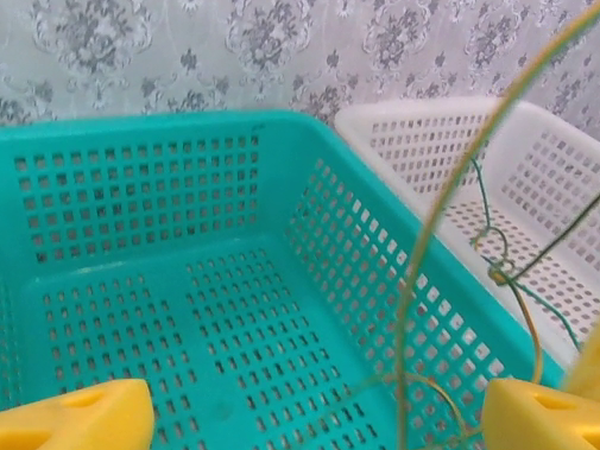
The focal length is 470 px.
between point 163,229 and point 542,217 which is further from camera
point 542,217
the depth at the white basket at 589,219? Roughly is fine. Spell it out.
four hundred forty-two millimetres
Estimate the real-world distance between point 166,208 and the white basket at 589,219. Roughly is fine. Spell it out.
three hundred ninety-one millimetres
